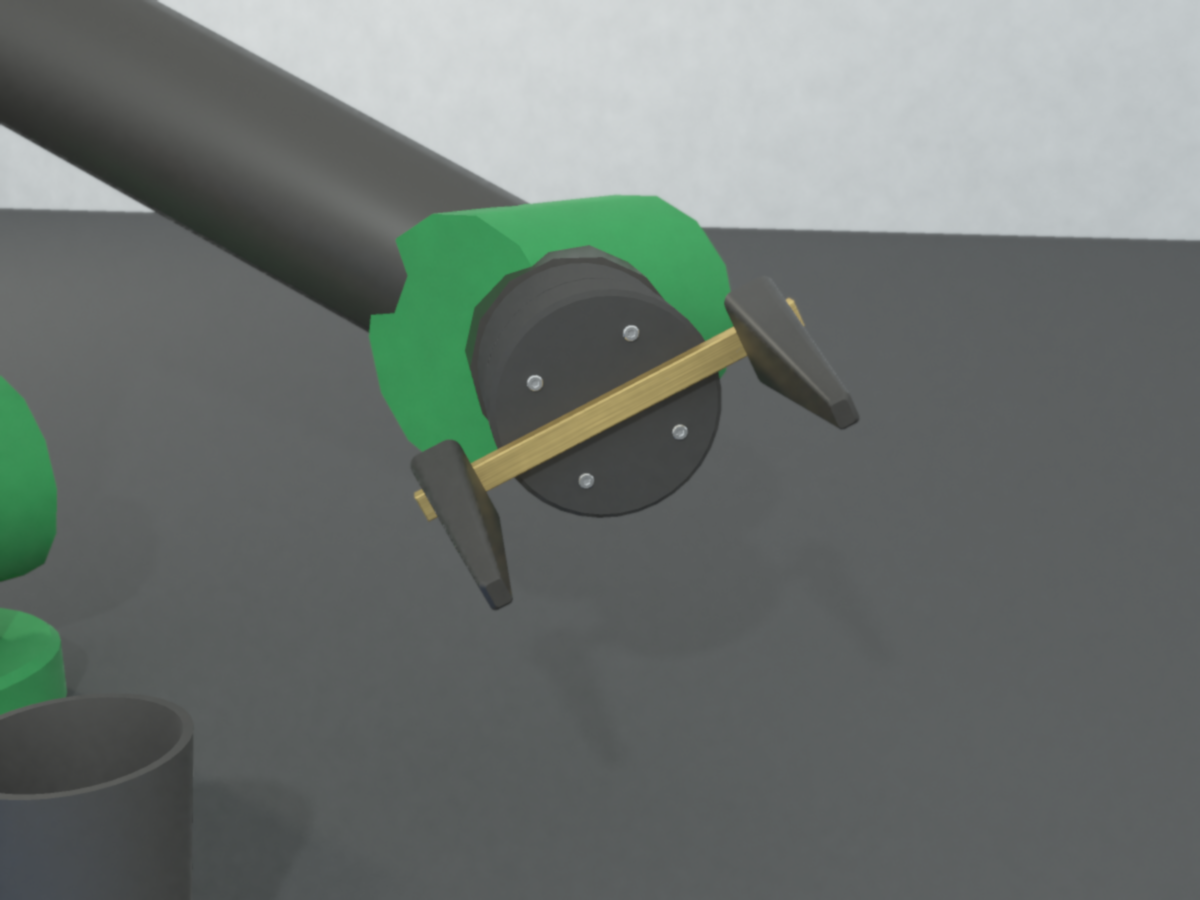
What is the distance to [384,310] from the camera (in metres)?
0.560

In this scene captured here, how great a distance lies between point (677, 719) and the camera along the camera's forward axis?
662 millimetres

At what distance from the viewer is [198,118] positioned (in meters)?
0.559

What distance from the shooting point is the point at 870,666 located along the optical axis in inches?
28.29

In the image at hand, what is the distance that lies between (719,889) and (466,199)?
0.280 m

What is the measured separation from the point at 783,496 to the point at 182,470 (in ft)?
1.557

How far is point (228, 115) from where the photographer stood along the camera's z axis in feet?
1.834

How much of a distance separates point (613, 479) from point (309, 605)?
16.08 inches

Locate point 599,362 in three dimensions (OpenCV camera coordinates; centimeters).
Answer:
(0.0, -2.8, 44.7)

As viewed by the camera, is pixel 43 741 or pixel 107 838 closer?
pixel 107 838

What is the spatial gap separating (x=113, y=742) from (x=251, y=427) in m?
0.852

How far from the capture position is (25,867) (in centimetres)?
37.8

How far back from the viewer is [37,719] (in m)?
0.428

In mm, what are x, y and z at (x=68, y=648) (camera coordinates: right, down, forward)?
(-286, 107, 761)

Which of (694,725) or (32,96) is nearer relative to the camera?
(32,96)

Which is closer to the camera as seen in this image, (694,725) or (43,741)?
(43,741)

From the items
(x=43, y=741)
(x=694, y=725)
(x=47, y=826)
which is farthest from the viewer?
(x=694, y=725)

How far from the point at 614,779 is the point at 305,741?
14.7 centimetres

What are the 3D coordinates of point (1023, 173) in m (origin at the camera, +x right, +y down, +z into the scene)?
(0.818, -0.534, 2.735)

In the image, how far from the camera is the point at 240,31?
3469 millimetres

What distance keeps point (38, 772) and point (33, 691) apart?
23.9 centimetres

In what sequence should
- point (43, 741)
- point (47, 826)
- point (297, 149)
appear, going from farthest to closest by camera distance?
point (297, 149) → point (43, 741) → point (47, 826)

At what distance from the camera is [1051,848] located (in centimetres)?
54.5
